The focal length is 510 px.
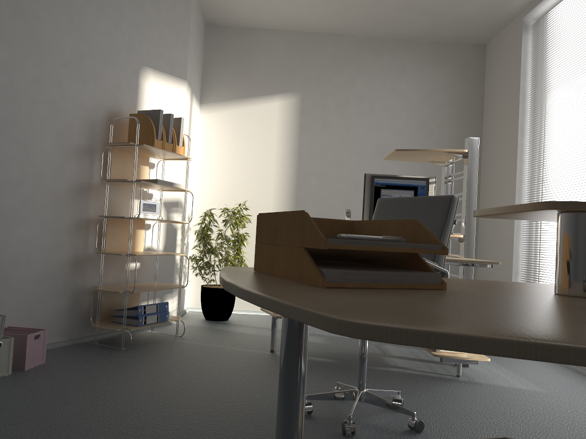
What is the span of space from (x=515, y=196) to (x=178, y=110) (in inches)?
122

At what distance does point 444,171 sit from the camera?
394cm

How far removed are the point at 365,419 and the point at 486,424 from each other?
0.56 metres

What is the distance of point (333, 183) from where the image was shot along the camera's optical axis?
5.31 m

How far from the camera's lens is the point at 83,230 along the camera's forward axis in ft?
11.5

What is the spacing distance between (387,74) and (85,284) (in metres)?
3.65

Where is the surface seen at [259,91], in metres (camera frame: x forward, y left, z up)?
(5.32, 0.35, 1.35)

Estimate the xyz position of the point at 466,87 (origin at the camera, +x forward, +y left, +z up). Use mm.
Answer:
(5403, -1843, 1404)

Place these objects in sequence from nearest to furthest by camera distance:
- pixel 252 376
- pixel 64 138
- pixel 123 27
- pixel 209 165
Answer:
pixel 252 376 < pixel 64 138 < pixel 123 27 < pixel 209 165

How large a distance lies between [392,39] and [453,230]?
2127mm

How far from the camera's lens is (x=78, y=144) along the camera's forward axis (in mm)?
3444

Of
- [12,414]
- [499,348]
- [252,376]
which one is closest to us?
[499,348]

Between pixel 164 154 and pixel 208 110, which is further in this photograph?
pixel 208 110

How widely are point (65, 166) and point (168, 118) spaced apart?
0.82 meters

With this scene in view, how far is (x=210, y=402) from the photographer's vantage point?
94.8 inches

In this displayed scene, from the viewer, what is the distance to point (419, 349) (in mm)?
3917

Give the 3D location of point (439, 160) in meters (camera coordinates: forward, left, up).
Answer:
(3.89, -1.12, 0.45)

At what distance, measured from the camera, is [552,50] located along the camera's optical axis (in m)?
4.20

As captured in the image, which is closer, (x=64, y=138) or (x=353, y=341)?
(x=64, y=138)

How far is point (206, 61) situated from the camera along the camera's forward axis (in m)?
5.31

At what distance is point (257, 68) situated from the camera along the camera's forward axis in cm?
533

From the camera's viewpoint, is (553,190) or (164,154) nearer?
(164,154)

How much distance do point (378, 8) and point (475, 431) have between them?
12.6ft
